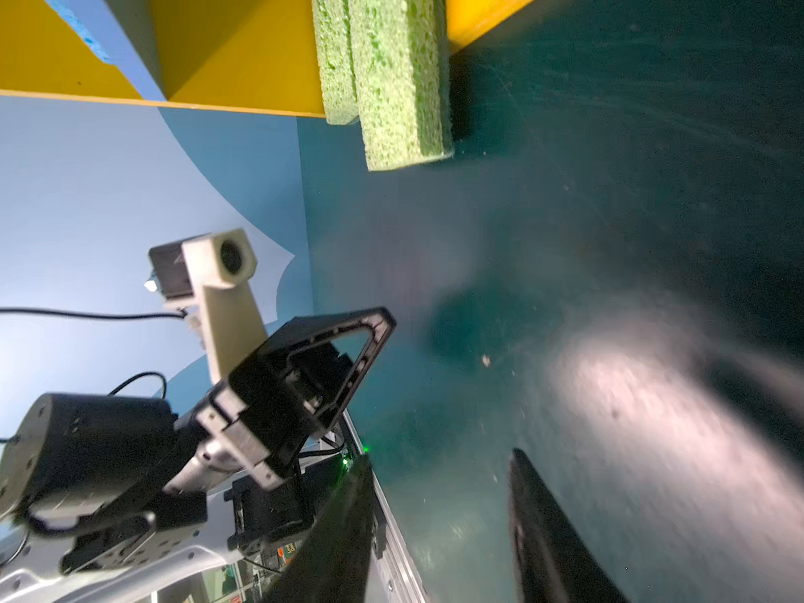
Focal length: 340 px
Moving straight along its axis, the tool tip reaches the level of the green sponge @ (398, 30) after 11 centimetres.
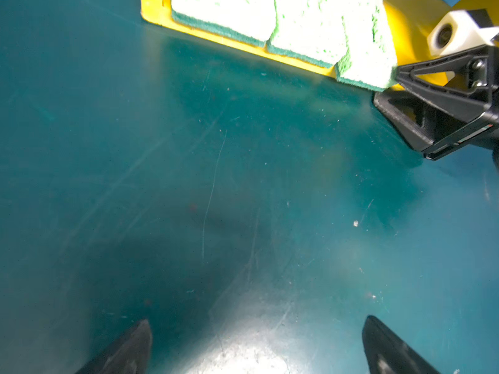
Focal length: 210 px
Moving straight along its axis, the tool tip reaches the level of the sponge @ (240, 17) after 12 centimetres.
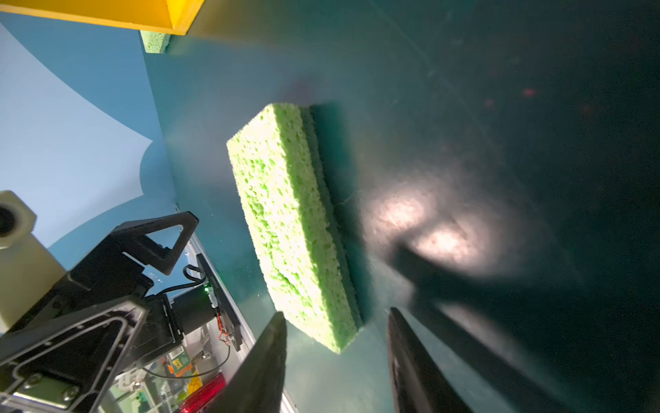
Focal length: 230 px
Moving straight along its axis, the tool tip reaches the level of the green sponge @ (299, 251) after 3 centimetres.
